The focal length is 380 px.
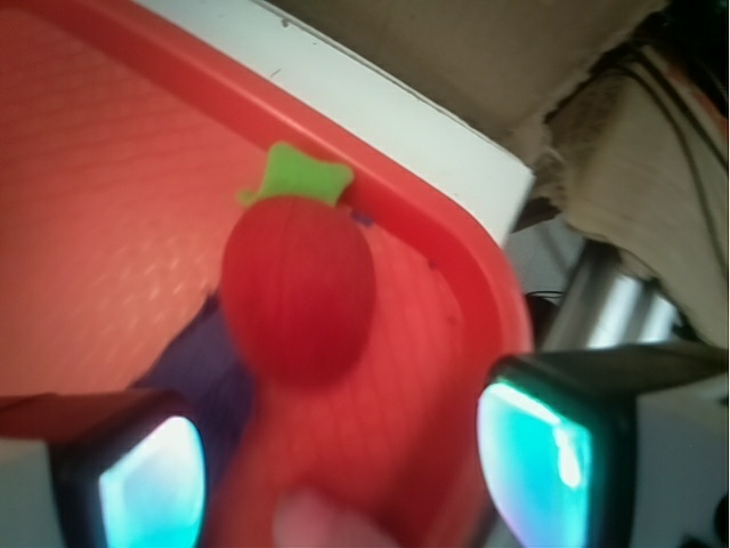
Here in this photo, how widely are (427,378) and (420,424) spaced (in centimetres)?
1.6

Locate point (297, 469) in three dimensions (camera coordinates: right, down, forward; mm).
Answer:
(-16, 63, 123)

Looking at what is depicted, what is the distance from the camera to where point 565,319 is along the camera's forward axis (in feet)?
0.464

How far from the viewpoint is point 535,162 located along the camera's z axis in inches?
6.25

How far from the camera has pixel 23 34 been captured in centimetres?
13.2

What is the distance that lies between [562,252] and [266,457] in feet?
0.453

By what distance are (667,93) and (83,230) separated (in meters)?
0.236

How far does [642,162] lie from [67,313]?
22.0 cm

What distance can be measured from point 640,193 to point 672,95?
51 mm

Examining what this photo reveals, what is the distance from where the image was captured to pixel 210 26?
0.486 feet

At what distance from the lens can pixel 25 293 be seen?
11.7cm

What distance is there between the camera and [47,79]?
13.1 centimetres

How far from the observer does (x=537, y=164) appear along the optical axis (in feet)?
0.522

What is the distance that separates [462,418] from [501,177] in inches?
3.94

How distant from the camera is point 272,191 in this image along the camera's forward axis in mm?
118

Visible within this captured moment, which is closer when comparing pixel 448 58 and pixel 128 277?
pixel 128 277

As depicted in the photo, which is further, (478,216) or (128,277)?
(478,216)

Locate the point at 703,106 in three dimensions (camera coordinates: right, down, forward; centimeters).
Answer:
(15.1, -7.3, 13.9)

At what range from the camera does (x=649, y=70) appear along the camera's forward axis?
0.485 feet

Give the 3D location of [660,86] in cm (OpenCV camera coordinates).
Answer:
(13.5, -8.3, 14.5)
